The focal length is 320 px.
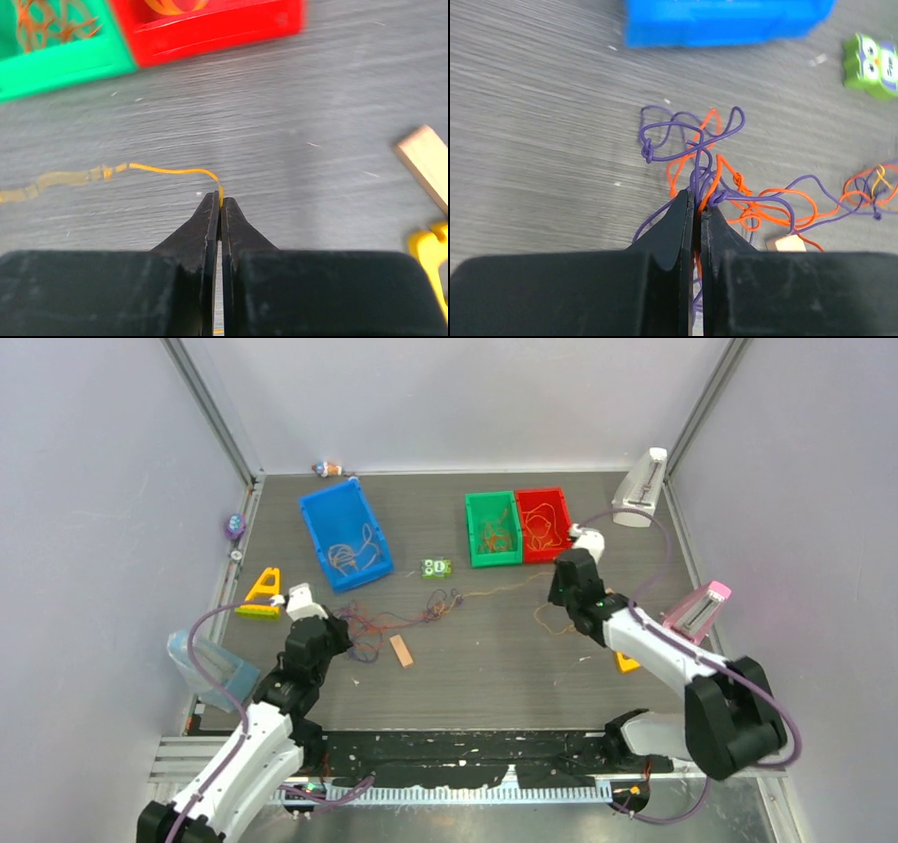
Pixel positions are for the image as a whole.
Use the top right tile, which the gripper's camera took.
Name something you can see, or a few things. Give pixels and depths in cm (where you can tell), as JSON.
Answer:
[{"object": "green owl block", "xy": [876, 64], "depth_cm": 28.7}, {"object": "smaller knot", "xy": [878, 191], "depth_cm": 28.1}, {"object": "cables", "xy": [700, 145]}]

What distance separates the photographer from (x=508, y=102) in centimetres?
21.6

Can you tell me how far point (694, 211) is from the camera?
0.406 feet

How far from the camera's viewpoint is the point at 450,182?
0.200 meters

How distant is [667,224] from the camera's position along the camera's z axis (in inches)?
4.15

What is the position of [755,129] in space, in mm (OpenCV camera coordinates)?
(68, -32, 259)

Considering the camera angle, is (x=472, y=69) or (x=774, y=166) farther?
(x=774, y=166)

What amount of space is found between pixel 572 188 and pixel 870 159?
0.863 ft

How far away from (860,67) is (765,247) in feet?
0.630

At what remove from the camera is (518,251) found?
0.201 metres

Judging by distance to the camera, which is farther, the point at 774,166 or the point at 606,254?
the point at 774,166

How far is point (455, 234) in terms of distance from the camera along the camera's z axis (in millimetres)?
195

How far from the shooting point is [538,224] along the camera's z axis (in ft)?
0.677

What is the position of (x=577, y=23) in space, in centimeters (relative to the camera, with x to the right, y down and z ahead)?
(-7.0, -10.5, 23.9)

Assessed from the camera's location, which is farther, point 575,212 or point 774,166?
point 774,166

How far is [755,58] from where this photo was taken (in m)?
0.273

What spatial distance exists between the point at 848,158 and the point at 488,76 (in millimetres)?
291

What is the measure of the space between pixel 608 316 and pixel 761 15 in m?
0.230
